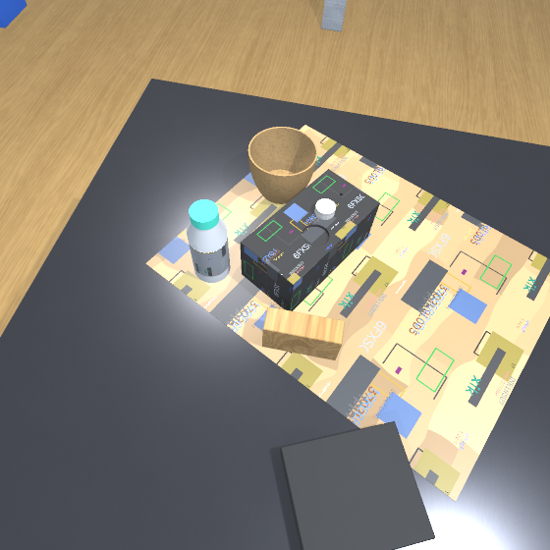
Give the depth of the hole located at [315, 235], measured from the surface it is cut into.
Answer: 0.4 centimetres
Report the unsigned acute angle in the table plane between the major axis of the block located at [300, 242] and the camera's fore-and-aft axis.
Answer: 39°
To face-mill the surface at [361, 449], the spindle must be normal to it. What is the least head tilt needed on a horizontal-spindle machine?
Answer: 90°
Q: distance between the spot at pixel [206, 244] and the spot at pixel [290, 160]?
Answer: 21.5 centimetres
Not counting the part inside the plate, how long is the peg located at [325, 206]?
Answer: 1.0 centimetres
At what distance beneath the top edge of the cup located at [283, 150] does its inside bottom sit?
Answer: 6.3 centimetres
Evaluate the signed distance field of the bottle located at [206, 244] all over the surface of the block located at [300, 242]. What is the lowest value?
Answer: 1.5 centimetres
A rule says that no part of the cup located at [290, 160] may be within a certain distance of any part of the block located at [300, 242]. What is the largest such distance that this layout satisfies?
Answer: 1.5 centimetres
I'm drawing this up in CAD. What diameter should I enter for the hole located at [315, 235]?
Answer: 3.1 centimetres
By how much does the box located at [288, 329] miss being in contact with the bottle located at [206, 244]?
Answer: 8.0 centimetres
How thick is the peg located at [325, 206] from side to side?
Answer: 2.3 centimetres
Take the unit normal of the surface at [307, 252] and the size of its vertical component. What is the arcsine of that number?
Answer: 90°
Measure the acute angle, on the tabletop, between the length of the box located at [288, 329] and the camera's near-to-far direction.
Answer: 83°
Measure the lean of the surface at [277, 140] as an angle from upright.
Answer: 6°
